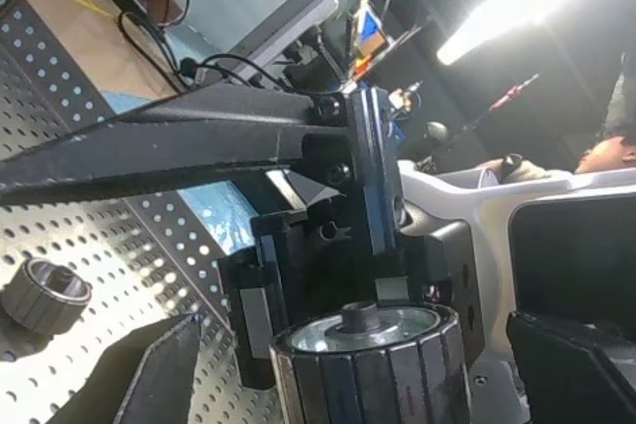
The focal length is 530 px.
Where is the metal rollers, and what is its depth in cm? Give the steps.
Position in the image: (45, 295)
Opposite edges: (14, 275), (75, 320)
Apparent span = sqrt((75 - 14)^2 + (320 - 275)^2) = 76 px
Real span ≈ 3.3 cm
Depth = focal length * real span / apparent span = 530 * 3.3 / 76 = 23.0 cm
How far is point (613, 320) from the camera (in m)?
0.114
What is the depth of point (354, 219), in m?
0.126
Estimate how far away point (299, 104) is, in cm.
11.4
